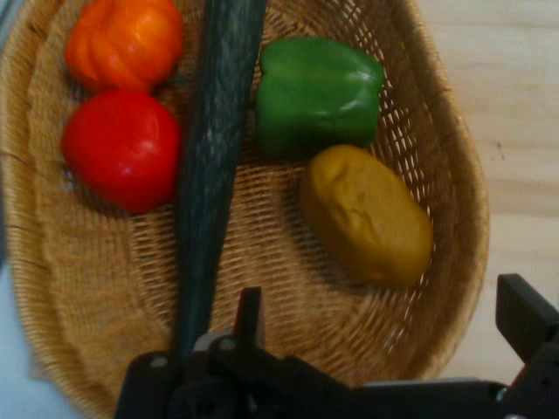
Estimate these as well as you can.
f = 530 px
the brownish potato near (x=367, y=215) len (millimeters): 93
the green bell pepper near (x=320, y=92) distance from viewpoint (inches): 12.4
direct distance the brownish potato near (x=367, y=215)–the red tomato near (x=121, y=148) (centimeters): 15.2
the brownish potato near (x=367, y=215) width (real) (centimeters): 6.1
